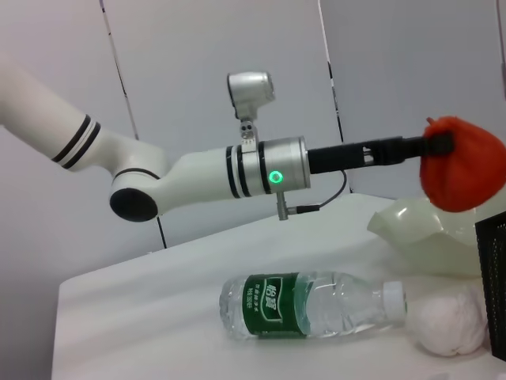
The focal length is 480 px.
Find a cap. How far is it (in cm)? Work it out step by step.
Location: (394, 298)
Edges: (392, 282), (396, 320)
Span in pixels = √((396 - 392)² + (320 - 282)²) = 38 px
True span ≈ 3.4 cm
Distance from the camera = focal length · true span / span in pixels = 480 · 3.4 / 38 = 42.9 cm
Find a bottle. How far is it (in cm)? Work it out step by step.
Location: (304, 304)
Edges: (220, 306), (405, 302)
Span in pixels = √((405 - 220)² + (306 - 302)²) = 185 px
True span ≈ 17.5 cm
Distance from the camera = focal length · true span / span in pixels = 480 · 17.5 / 185 = 45.4 cm
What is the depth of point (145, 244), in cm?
90.8
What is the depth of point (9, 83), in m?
0.470
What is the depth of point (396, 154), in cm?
45.6
